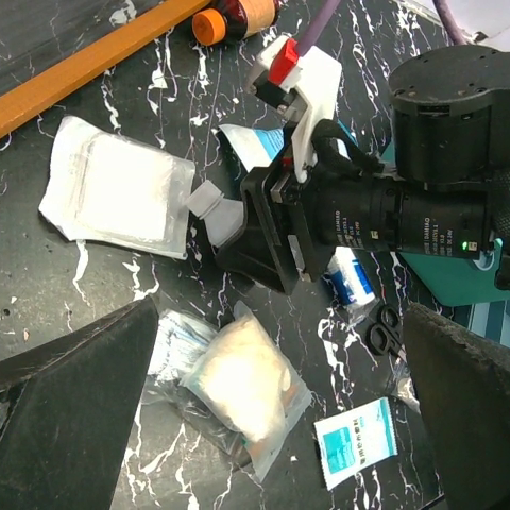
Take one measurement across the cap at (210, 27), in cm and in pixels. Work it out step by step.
Physical size ≈ 3.2 cm
Opposite edges: (192, 27), (225, 27)
Size in pixels = 225 - 192 = 33 px
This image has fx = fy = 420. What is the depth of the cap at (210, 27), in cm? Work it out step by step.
Distance from the camera = focal length × physical size / size in pixels = 420 × 3.2 / 33 = 40.7 cm
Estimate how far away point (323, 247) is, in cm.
29.3
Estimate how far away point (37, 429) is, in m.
0.078
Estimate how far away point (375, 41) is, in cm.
60.2
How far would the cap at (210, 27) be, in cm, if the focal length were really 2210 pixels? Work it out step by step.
Distance from the camera = focal length × physical size / size in pixels = 2210 × 3.2 / 33 = 214.3 cm
